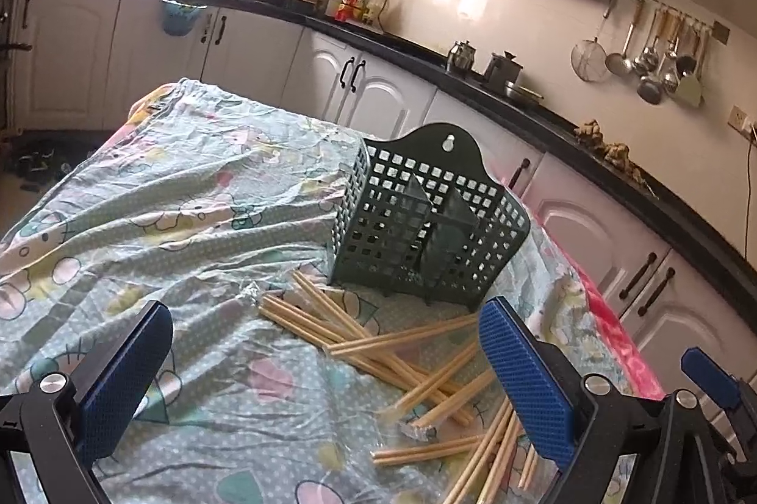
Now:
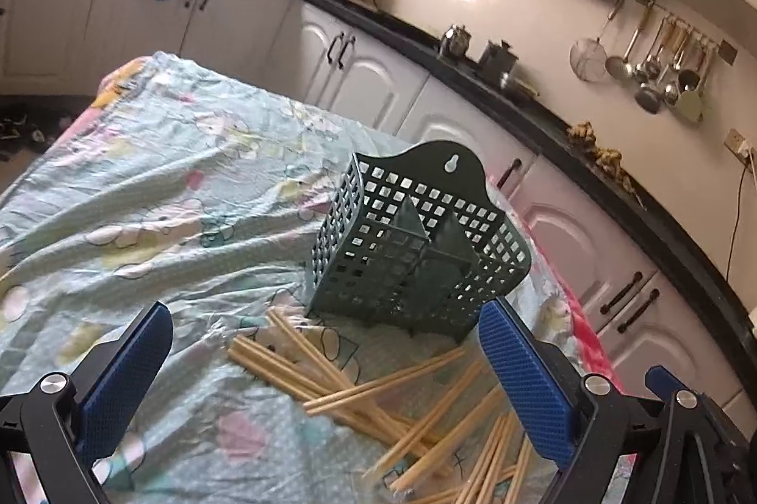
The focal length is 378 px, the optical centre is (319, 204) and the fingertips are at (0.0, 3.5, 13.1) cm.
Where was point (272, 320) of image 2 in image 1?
[298, 283]
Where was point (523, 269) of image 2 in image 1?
[524, 231]
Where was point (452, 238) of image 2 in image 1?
[457, 212]
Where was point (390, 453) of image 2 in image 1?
[410, 395]
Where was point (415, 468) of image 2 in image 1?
[435, 412]
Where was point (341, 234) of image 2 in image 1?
[354, 203]
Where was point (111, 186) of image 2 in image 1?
[149, 182]
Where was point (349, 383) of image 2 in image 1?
[370, 335]
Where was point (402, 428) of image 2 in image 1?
[421, 377]
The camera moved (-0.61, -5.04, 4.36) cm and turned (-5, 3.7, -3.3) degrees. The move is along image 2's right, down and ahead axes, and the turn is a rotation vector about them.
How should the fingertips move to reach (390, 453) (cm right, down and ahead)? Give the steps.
Same point in image 1: (410, 395)
Lens distortion: too large to triangulate
Depth ≈ 21.1 cm
Right of the camera ≈ 4.8 cm
Down from the camera ≈ 16.8 cm
Offset = (right, down, depth) - fingertips = (4.8, 16.8, 21.1) - (0.0, 3.5, 13.1) = (4.8, 13.3, 8.0) cm
Between the fingers? no
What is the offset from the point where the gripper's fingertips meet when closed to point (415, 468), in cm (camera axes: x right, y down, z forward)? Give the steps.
Same point in image 1: (435, 412)
Lens distortion: too large to triangulate
Depth ≈ 20.7 cm
Right of the camera ≈ 6.6 cm
Down from the camera ≈ 18.3 cm
Offset = (right, down, depth) - fingertips = (6.6, 18.3, 20.7) - (0.0, 3.5, 13.1) = (6.6, 14.8, 7.6) cm
Between the fingers? no
